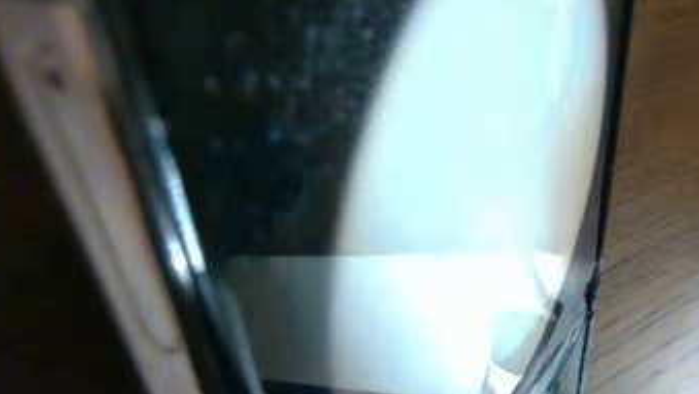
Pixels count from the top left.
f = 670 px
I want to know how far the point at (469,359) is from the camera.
About 8.2 cm.
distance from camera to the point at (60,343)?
About 6.5 cm.
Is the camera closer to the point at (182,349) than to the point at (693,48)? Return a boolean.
True
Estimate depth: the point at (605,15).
About 8.3 cm.
